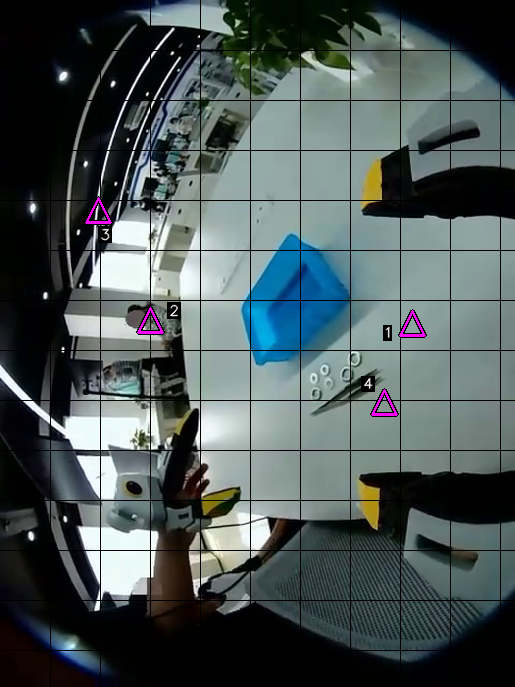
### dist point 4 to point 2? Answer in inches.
94.1 inches

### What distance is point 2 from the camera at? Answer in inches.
86.2 inches

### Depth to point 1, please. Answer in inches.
7.6 inches

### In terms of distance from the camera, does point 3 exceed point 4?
yes

